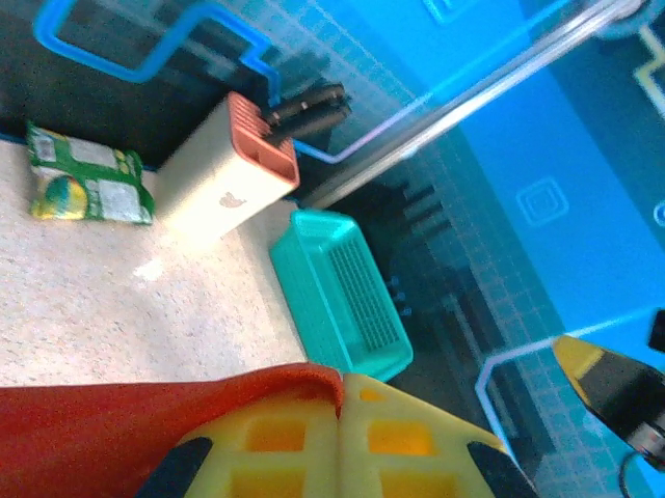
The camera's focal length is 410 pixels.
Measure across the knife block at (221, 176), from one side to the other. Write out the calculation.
Actual size ≈ 15.3 cm
Edge pixels: (185, 141), (258, 211)
Apparent size = √((258 - 185)² + (211 - 141)²) = 101 px
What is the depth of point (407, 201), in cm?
91.9
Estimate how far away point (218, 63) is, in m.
0.549
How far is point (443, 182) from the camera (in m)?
0.871
